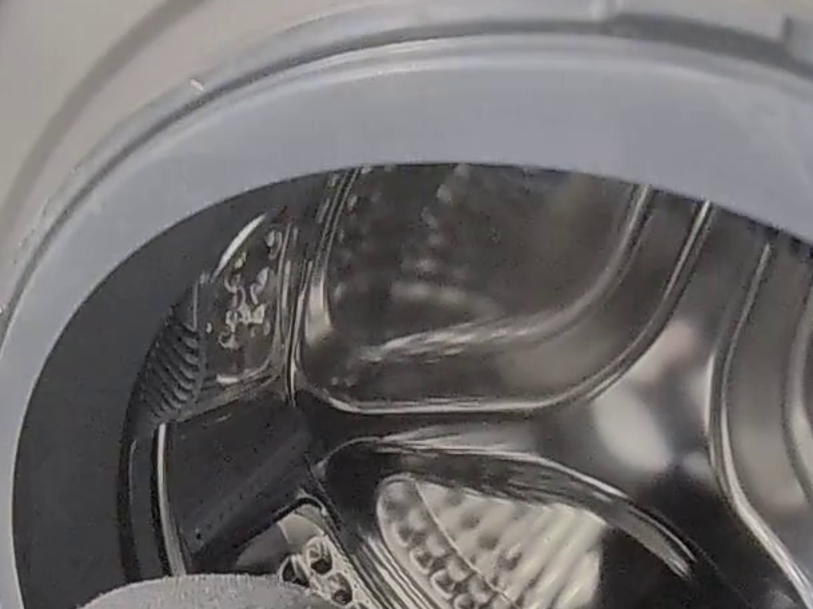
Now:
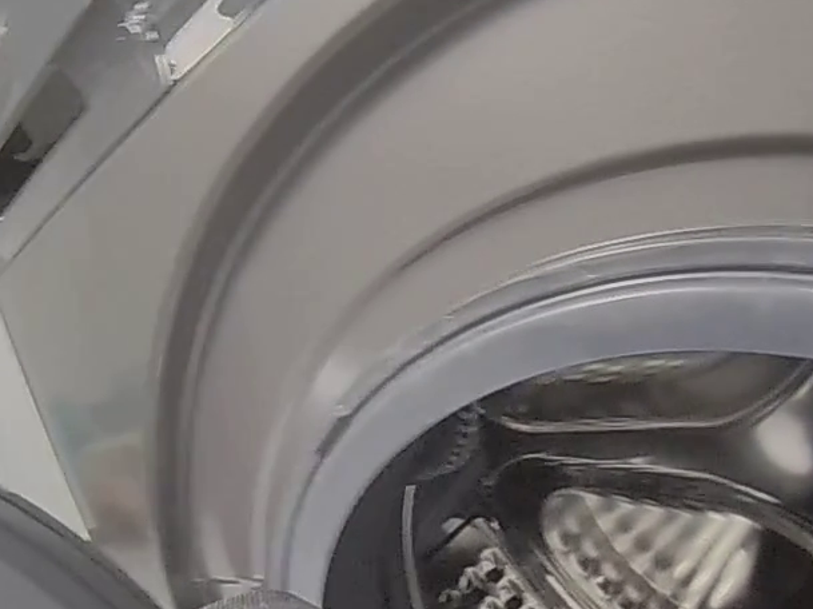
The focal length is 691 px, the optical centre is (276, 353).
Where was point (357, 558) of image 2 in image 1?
[80, 507]
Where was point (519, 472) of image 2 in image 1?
[350, 457]
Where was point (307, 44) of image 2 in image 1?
out of view
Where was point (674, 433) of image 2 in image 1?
[508, 415]
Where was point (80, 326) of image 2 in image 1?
out of view
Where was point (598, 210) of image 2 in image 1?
[218, 5]
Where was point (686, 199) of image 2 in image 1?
out of view
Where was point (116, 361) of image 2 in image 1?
out of view
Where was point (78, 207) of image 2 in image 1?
out of view
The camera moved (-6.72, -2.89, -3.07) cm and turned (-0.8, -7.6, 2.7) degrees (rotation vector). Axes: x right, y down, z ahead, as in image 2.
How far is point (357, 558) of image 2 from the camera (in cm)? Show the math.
Match in image 1: (80, 507)
Lens distortion: too large to triangulate
Depth by eye ~ 25.3 cm
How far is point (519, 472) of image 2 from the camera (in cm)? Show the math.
Match in image 1: (350, 457)
Lens distortion: too large to triangulate
Depth by eye ~ 52.3 cm
